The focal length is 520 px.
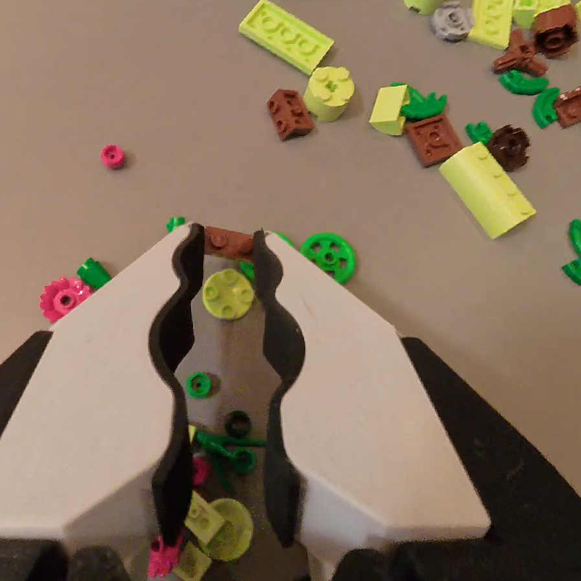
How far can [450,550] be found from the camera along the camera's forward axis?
6.5cm

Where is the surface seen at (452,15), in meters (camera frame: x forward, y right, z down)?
(0.212, 0.062, -0.108)

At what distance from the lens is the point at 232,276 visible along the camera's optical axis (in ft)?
0.532

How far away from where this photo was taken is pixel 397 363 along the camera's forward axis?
0.300ft

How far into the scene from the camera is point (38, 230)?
0.514ft

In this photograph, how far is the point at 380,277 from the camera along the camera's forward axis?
17.8cm

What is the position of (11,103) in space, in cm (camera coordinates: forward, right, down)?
(16.7, -9.5, -6.3)

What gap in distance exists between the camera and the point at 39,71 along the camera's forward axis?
17.2 cm

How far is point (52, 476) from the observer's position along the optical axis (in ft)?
0.219

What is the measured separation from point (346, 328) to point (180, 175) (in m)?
0.100

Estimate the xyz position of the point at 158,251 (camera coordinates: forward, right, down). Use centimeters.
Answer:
(11.8, -3.1, -0.9)

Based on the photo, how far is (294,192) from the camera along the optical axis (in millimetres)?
180

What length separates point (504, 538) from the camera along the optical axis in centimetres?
6.6
